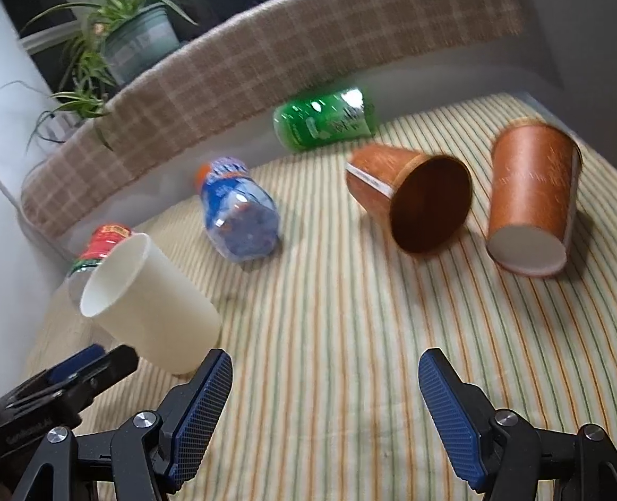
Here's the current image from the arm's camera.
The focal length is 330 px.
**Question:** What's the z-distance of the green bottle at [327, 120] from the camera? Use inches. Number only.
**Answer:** 14.0

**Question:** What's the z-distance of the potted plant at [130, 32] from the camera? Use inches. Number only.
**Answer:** 15.9

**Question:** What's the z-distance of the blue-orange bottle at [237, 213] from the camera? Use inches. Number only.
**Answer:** 10.2

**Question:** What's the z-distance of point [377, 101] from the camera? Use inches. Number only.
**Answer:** 15.7

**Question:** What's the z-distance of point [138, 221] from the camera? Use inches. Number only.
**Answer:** 21.2

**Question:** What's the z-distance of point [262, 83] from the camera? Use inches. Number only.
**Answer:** 15.1

